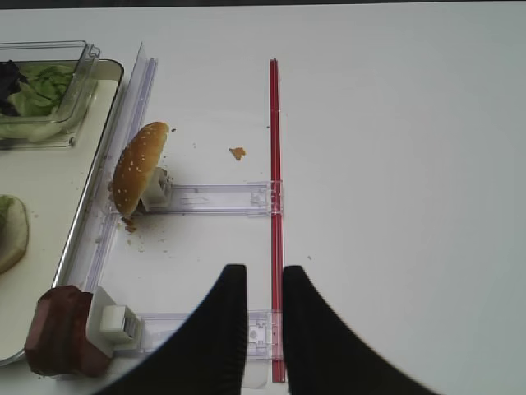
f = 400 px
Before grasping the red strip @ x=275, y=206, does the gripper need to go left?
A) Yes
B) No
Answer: B
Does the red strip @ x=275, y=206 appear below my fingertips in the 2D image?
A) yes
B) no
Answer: B
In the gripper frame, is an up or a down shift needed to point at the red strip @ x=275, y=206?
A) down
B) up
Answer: A
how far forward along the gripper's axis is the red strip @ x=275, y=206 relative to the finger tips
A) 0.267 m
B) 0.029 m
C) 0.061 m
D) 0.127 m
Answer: A
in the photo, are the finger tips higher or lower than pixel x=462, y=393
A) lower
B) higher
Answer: B
